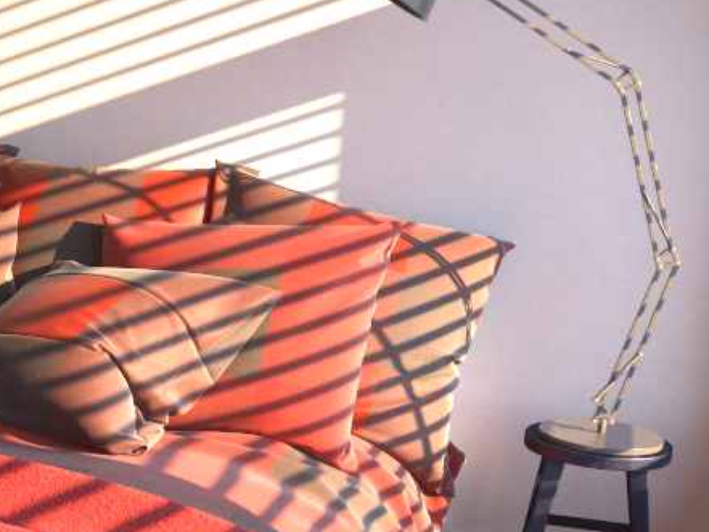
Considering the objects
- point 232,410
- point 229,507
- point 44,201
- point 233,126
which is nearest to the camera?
point 229,507

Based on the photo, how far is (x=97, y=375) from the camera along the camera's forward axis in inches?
110

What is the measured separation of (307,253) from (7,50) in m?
1.23

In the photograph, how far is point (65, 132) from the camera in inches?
154

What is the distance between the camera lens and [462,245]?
11.7 feet

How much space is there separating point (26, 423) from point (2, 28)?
4.89ft

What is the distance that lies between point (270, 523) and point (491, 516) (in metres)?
1.36

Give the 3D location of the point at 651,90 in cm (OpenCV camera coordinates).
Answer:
(73, -43, 363)

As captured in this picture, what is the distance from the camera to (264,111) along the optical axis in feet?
12.5

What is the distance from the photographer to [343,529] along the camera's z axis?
2.75 metres

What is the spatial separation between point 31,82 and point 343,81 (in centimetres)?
87

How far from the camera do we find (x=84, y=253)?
137 inches

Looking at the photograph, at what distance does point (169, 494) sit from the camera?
8.32 feet

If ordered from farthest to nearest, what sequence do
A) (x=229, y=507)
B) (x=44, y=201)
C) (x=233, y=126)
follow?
(x=233, y=126) > (x=44, y=201) > (x=229, y=507)

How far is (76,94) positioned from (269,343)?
3.87 feet

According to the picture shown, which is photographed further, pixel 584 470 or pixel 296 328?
pixel 584 470

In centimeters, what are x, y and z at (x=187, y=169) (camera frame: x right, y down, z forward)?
(-43, -25, 366)

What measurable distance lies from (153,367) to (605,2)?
1.52m

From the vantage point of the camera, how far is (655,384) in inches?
146

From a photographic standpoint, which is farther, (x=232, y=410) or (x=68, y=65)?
(x=68, y=65)

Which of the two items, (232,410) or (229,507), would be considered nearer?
(229,507)

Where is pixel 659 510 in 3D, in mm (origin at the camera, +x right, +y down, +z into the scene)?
(787, 635, 3749)

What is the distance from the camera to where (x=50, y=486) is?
2.25m
